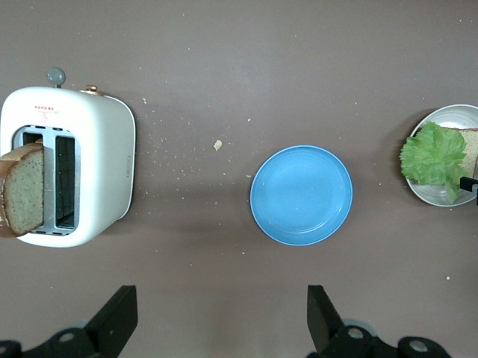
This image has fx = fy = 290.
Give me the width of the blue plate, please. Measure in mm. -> Width-wise, the blue plate comes in at 198 millimeters.
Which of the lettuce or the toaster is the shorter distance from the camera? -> From the camera's viewpoint, the closer of the lettuce and the toaster is the toaster.
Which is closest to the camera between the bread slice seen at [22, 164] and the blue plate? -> When the bread slice seen at [22, 164] and the blue plate are compared by distance to the camera, the closer is the bread slice.
